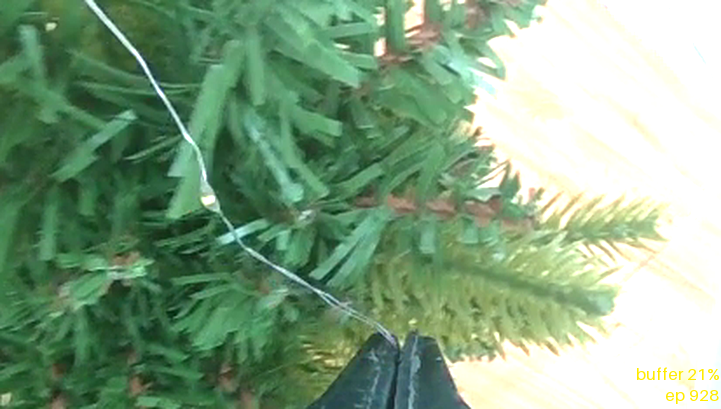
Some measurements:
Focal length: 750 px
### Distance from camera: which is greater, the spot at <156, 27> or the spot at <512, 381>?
spot at <512, 381>

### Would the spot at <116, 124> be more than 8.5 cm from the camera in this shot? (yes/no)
Yes.

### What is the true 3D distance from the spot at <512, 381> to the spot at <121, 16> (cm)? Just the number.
47.6

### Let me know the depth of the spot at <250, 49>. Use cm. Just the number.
11.7

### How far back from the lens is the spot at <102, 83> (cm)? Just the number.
13.6

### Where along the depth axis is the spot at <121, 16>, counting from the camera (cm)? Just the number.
13.5

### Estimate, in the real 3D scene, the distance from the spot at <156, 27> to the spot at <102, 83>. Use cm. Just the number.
1.4

